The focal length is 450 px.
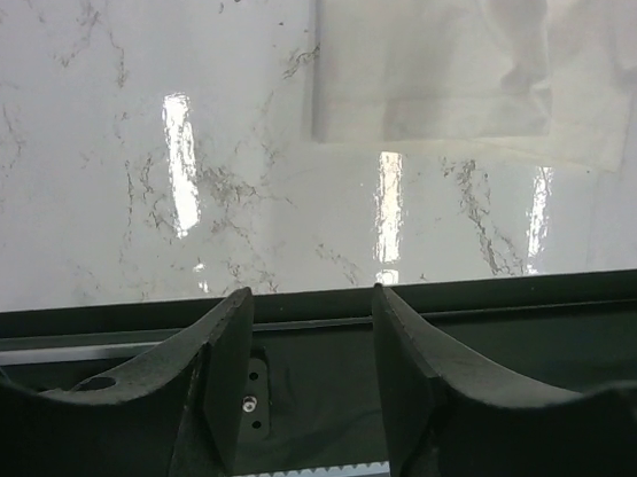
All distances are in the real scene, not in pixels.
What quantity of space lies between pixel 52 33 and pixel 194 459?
0.862ft

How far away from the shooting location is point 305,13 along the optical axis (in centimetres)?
26.4

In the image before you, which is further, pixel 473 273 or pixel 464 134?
pixel 473 273

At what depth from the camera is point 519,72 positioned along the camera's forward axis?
28.9 cm

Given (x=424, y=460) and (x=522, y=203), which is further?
(x=522, y=203)

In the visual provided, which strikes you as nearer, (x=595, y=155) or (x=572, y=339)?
(x=595, y=155)

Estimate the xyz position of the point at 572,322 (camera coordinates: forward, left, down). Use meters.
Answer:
(0.343, -0.195, 0.065)

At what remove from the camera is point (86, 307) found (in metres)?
0.294

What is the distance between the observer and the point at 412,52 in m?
0.277

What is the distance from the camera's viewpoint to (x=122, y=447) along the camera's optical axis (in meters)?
0.052

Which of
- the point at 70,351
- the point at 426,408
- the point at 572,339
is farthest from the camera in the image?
the point at 572,339

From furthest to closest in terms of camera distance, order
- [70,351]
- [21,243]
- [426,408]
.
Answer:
[70,351] > [21,243] > [426,408]

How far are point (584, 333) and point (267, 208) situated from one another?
263mm

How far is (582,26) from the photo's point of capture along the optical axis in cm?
28.6

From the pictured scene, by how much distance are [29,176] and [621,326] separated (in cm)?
43.3

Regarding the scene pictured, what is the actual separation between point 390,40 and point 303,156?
0.288 ft

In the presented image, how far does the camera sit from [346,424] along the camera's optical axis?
1.107ft

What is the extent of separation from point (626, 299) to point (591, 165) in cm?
11.5

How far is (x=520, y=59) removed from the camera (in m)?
0.287

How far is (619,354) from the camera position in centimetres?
35.5

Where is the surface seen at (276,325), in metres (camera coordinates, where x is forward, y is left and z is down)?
(0.317, 0.030, 0.061)

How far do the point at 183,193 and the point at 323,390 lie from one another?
172mm

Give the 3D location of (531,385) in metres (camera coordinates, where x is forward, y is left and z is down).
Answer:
(0.073, -0.035, 0.024)
